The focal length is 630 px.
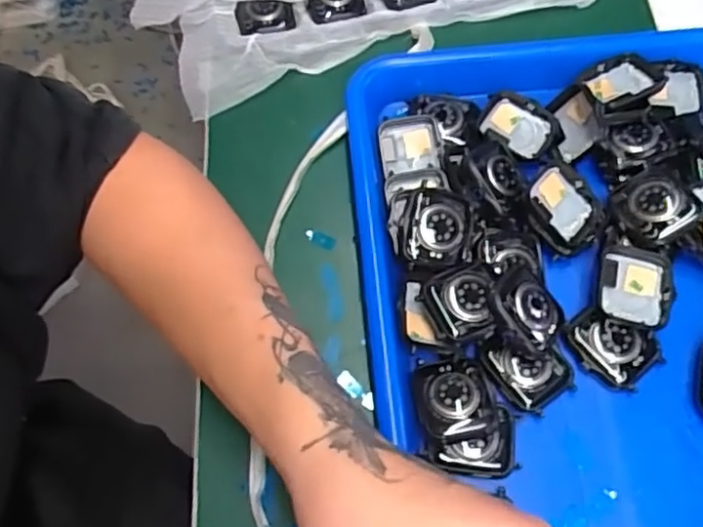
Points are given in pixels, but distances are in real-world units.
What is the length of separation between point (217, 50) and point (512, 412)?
29.0 centimetres

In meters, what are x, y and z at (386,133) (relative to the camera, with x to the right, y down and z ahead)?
(0.021, -0.078, 0.380)

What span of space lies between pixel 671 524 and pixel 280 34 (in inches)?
14.13

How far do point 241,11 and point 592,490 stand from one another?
359mm

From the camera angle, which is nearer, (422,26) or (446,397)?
(446,397)

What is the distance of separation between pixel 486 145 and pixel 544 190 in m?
0.041

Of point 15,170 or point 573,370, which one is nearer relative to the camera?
point 15,170

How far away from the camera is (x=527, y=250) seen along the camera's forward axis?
343 millimetres

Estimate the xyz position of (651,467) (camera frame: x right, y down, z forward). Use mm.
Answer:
(148, 101, 315)

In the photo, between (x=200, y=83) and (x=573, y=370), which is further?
(x=200, y=83)

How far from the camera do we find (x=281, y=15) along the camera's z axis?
0.428m

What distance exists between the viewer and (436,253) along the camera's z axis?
33.6 centimetres

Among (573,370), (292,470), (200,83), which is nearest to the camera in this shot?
(292,470)

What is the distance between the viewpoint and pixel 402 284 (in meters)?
0.335

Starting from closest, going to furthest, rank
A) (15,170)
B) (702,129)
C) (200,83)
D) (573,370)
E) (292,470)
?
1. (292,470)
2. (15,170)
3. (573,370)
4. (702,129)
5. (200,83)

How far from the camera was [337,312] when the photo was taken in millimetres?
359

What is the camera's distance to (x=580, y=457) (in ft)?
1.039

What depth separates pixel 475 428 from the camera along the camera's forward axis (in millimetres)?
305

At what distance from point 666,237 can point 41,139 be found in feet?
1.061

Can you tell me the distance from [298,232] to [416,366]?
106mm

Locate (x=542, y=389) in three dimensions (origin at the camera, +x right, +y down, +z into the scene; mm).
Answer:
(96, 64, 321)

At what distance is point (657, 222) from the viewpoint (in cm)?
33.7

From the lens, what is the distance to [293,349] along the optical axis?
0.842 feet
